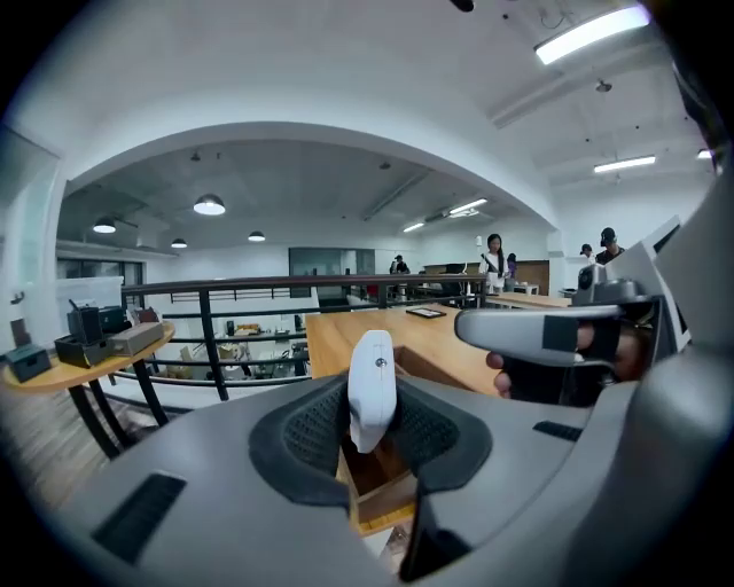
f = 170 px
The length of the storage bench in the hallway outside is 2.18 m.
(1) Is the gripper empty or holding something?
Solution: The gripper is holding a white object between its jaws.
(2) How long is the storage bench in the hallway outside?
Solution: The storage bench is 2.18 m long.
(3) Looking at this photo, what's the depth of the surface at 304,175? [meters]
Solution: about 4.14 meters
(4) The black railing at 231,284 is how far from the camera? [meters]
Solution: about 1.11 meters
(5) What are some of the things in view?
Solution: Wooden table, railing, small boxes, ceiling lights, people, gripper
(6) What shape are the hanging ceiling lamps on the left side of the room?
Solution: They are dome-shaped.
